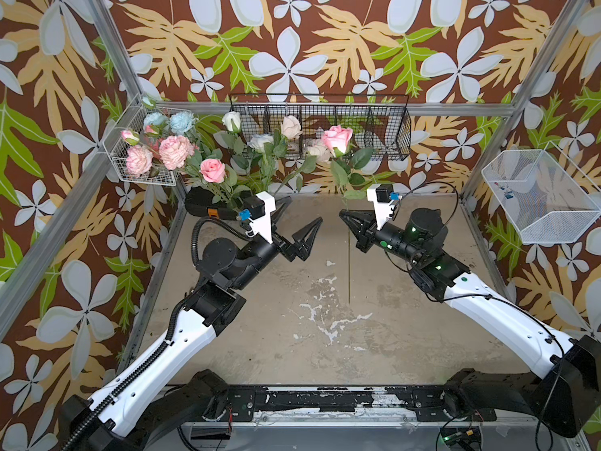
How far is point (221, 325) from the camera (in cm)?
52.1
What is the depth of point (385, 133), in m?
1.031
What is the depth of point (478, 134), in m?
1.052
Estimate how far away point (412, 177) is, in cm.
120.4
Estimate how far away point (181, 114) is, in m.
0.740
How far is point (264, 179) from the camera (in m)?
0.873
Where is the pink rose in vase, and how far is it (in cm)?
(214, 171), 64.7 cm
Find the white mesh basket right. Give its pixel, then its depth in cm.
(546, 200), 83.4 cm
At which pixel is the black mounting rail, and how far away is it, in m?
(234, 403), 0.755 m
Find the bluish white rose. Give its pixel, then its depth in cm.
(257, 141), 81.6 cm
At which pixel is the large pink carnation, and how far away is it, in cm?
(174, 150), 62.4 cm
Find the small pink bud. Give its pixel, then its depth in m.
(130, 137), 0.584 m
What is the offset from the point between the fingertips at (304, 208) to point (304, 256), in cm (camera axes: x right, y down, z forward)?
0.0, 9.4, -4.2
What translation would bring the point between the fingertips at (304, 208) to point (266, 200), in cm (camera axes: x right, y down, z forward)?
-6.5, -0.7, -9.4
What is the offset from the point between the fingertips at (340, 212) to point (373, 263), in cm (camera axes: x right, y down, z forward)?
7.1, 11.6, -3.3
